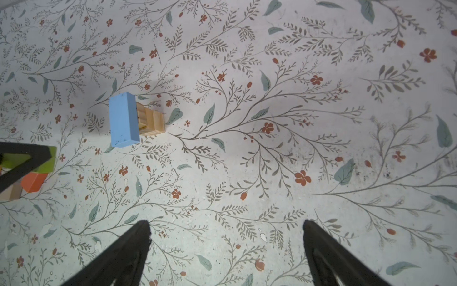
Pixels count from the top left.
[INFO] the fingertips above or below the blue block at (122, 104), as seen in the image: below
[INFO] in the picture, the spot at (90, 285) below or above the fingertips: below
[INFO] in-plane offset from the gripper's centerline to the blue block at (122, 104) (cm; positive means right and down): -12.6, -3.4
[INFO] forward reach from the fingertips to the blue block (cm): 13.5
